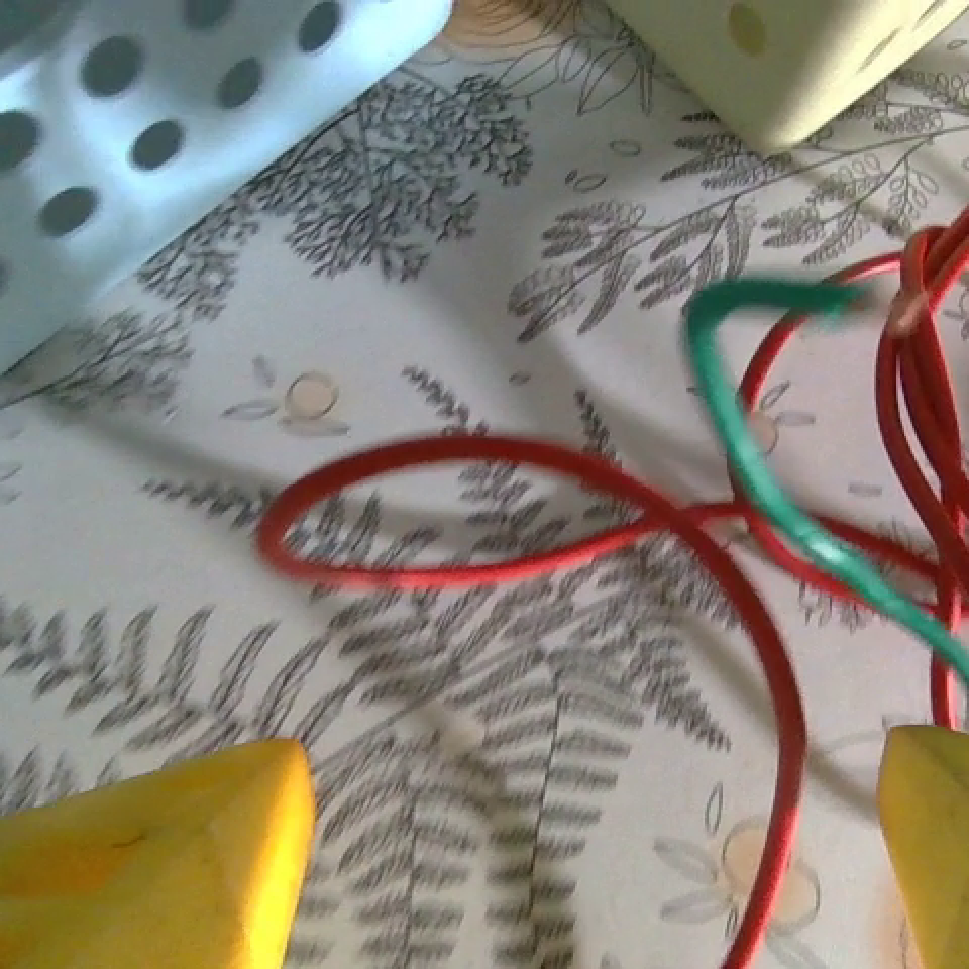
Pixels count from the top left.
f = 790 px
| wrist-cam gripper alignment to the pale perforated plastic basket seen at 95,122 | 2.4 inches left, then 2.8 inches up |
